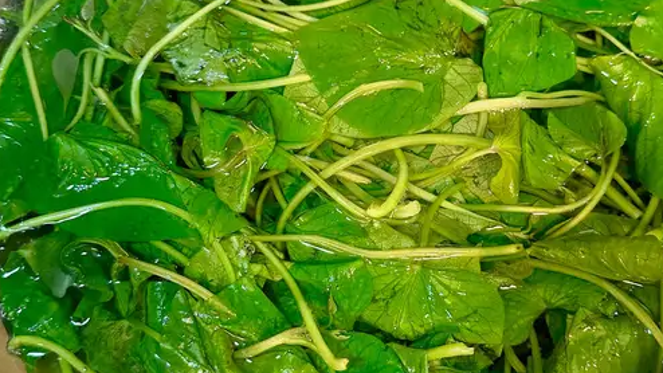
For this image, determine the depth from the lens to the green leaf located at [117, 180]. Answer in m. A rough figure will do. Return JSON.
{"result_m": 0.34}
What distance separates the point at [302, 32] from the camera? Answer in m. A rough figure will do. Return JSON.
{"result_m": 0.35}
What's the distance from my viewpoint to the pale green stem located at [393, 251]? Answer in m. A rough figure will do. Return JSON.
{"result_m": 0.34}
